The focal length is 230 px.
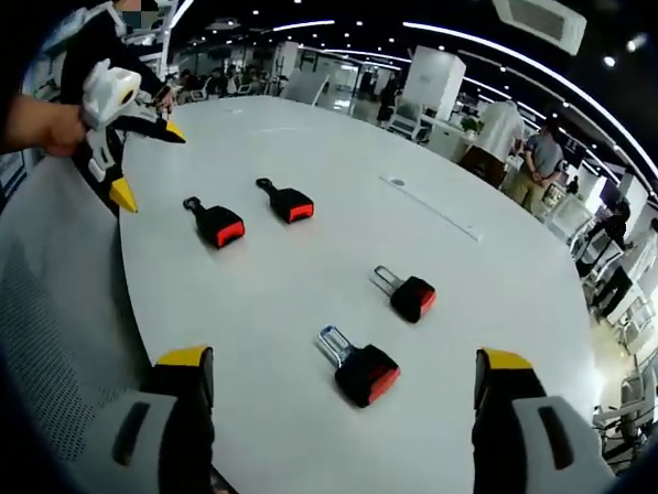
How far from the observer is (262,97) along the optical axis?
1.468m

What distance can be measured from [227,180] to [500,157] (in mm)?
2974

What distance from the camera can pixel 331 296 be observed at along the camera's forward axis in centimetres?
28.1

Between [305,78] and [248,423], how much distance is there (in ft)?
6.597

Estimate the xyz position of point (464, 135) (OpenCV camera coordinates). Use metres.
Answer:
(1.751, -1.463, 2.409)

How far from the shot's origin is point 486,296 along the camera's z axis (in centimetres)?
33.7

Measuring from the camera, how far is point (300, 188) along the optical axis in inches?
18.14

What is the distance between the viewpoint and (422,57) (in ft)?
11.327

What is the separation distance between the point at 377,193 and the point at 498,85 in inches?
246.34

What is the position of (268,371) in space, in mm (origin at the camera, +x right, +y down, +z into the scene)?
(-59, 119, 196)

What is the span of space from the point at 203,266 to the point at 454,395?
13.67 inches

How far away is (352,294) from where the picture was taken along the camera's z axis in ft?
0.945

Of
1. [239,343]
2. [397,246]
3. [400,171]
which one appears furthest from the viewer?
[400,171]

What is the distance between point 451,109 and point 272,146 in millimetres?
5050

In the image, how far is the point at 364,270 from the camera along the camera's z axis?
1.065 feet

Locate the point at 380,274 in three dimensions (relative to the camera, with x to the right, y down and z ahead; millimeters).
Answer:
(74, 39, 327)

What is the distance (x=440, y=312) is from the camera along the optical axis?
292 mm

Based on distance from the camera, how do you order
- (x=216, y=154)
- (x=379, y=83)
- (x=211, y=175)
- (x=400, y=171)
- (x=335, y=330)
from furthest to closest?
(x=379, y=83), (x=400, y=171), (x=216, y=154), (x=211, y=175), (x=335, y=330)

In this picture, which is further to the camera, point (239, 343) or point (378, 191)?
point (378, 191)

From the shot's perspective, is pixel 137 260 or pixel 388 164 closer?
pixel 137 260

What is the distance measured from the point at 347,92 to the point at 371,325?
6252mm

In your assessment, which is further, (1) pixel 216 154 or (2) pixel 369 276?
(1) pixel 216 154

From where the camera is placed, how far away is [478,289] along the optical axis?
0.347 meters
